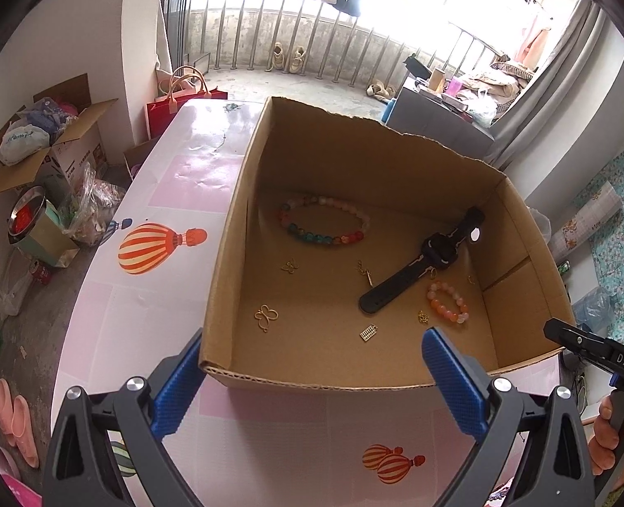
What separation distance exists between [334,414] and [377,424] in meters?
0.039

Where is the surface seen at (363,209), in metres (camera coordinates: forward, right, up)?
(0.281, 0.058, 0.051)

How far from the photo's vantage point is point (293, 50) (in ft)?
5.116

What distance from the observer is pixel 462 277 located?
0.869 ft

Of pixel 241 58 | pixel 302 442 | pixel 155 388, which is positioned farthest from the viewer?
pixel 241 58

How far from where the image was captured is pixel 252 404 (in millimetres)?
159

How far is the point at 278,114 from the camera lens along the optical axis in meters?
0.198

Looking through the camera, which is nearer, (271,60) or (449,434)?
(449,434)

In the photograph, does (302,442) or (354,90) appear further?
(354,90)

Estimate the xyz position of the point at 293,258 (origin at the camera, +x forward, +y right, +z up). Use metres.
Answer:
(0.229, -0.017, -0.005)

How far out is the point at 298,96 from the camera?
1.486m

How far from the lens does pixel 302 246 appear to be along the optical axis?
0.784 ft

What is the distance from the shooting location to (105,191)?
2.042 ft

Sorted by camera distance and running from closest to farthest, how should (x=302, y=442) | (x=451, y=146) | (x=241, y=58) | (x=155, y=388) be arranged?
(x=155, y=388)
(x=302, y=442)
(x=451, y=146)
(x=241, y=58)

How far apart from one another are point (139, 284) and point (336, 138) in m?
0.223

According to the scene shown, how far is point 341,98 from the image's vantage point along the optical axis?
63.31 inches

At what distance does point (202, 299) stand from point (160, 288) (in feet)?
0.136

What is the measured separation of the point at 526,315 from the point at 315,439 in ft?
0.771

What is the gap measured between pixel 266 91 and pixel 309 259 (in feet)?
5.451

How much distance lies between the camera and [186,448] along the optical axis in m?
0.127

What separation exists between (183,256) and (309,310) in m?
0.125

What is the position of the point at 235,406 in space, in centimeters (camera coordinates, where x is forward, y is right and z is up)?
(15.6, -5.7, -11.2)

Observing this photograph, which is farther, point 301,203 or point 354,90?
point 354,90
